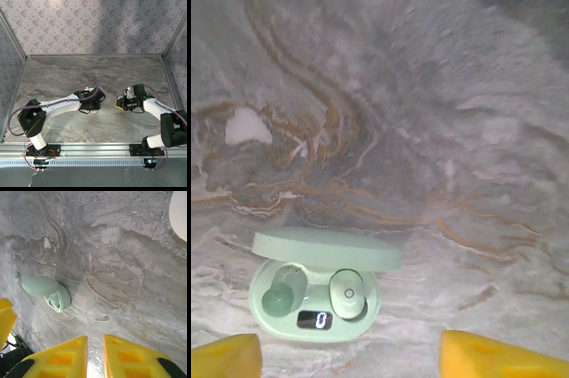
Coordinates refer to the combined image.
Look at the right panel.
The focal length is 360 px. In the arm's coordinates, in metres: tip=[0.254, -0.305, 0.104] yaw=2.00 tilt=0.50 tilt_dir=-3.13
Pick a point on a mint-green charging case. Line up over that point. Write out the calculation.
Mint-green charging case: pixel (316, 308)
Going straight down, the gripper lands at: (315, 298)
Offset right in the picture ≈ 0.000 m
Offset up in the picture ≈ -0.004 m
Picture right, in the arm's axes = (cos(yaw), sin(yaw)) = (cos(2.00), sin(2.00)) = (-0.416, 0.909)
Picture up, in the arm's axes = (-sin(yaw), cos(yaw)) = (-0.909, -0.416)
Move = offset right * picture right + offset up * picture up = 0.000 * (-0.416, 0.909) + (-0.004) * (-0.909, -0.416) = (0.004, 0.002) m
Goal = tip + move = (0.254, -0.305) + (0.004, 0.002) = (0.258, -0.303) m
Distance to move = sqrt(0.004^2 + 0.002^2) = 0.004 m
Already lined up (within 0.02 m)? 0.004 < 0.02, so yes
